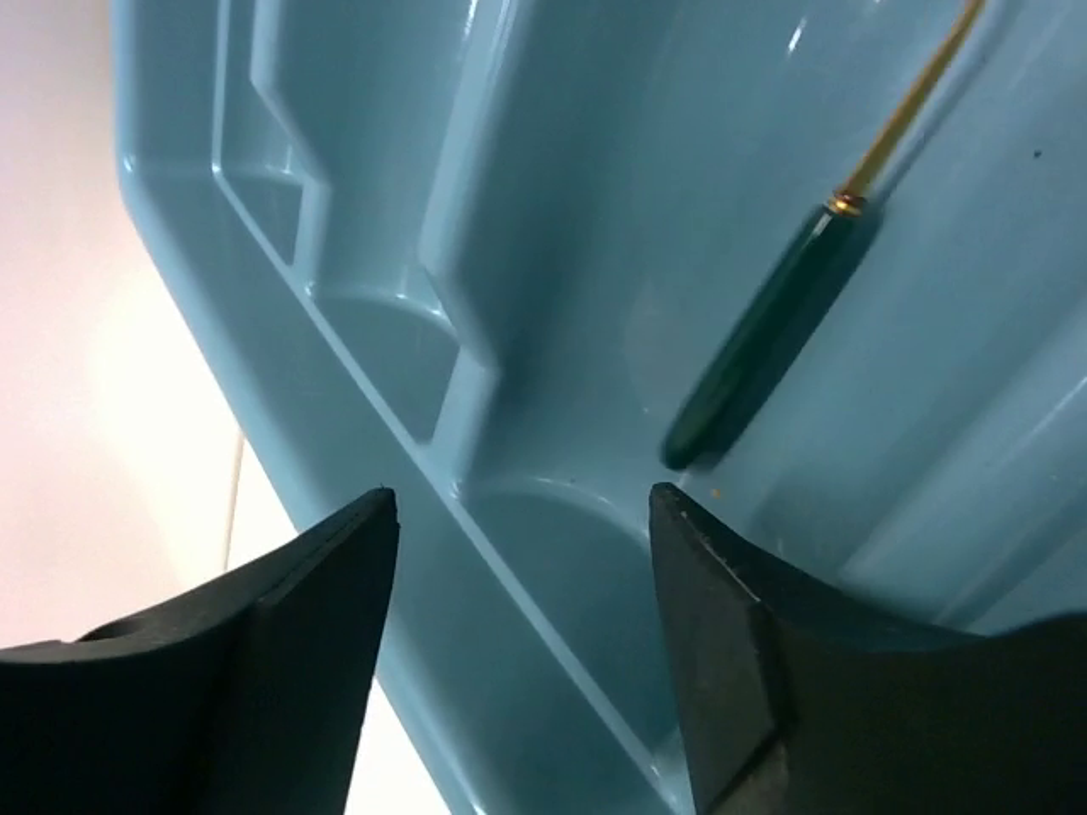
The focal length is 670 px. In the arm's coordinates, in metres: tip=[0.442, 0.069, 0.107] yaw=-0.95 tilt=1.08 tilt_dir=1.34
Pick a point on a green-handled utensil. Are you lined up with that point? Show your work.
Green-handled utensil: pixel (812, 270)
Where the gripper would land if lowered straight down: (699, 457)
Error right in the picture ≈ 0.033 m
Error up in the picture ≈ 0.049 m
Picture right, in the arm's axes = (cos(yaw), sin(yaw)) = (cos(-0.95), sin(-0.95)) = (0.582, -0.813)
Picture up, in the arm's axes = (-sin(yaw), cos(yaw)) = (0.813, 0.582)
Move = error right × picture right + error up × picture up = 0.033 × (0.582, -0.813) + 0.049 × (0.813, 0.582) = (0.059, 0.002) m
Target = tip + move = (0.442, 0.069) + (0.059, 0.002) = (0.501, 0.071) m
Length of the move = √(0.059² + 0.002²) = 0.059 m
Lined up (within 0.02 m)? 0.059 ≥ 0.02, so no
